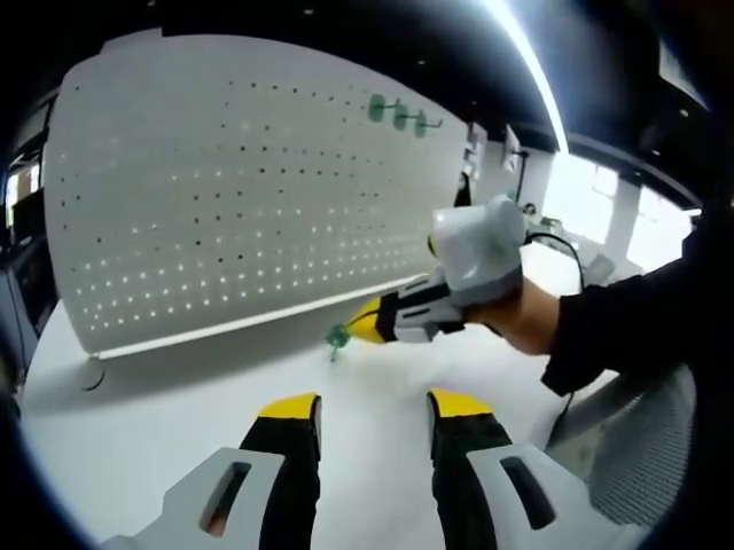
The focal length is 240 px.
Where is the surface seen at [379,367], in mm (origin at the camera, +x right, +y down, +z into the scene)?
(9, 105, 282)

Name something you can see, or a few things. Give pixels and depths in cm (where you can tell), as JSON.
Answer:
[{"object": "white pegboard", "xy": [252, 194], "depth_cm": 24.3}, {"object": "white table", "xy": [172, 437]}, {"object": "green hook", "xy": [337, 338], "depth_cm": 26.8}]

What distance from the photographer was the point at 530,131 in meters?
2.906

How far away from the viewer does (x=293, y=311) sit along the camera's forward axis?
0.351m

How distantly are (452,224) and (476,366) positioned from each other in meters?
0.226

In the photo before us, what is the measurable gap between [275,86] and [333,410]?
35.6cm

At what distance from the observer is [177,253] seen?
0.207 m

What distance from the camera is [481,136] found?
3.242 meters

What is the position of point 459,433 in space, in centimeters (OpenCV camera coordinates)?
(3.1, 5.4, 7.0)

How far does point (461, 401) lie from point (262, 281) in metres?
0.281

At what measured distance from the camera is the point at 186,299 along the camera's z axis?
233 millimetres

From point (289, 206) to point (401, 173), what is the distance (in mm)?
201

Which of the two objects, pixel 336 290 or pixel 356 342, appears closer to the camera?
pixel 356 342

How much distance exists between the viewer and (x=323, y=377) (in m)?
0.254

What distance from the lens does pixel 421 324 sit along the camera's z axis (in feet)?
0.663

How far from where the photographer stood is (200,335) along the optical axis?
0.858ft

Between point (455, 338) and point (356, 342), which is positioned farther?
point (455, 338)

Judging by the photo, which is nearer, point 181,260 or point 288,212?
point 181,260
